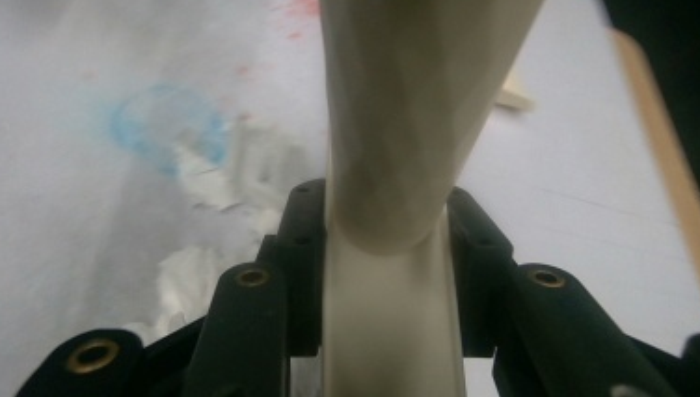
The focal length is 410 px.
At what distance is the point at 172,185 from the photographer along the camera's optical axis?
0.174 meters

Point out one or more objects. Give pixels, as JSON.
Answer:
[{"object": "brush handle", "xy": [414, 118]}]

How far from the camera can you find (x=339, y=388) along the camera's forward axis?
71 millimetres

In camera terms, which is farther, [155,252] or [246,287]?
[155,252]

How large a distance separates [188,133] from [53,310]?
0.090 metres

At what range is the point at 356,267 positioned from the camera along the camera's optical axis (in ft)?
0.280

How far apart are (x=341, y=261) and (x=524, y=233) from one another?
0.202 meters

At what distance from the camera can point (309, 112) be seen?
0.223 m

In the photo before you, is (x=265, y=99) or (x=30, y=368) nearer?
(x=30, y=368)

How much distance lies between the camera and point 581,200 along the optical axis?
29.5 cm

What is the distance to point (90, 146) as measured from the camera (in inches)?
6.57

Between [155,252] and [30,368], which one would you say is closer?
[30,368]

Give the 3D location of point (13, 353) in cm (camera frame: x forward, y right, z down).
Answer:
(13.0, -11.0, 5.1)

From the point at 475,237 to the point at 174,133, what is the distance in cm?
15.3

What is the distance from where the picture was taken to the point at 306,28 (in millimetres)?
249

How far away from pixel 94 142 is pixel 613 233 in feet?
1.078

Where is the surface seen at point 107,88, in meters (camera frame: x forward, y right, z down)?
(0.180, -0.110, -0.050)

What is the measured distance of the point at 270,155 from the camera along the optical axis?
20.0 centimetres
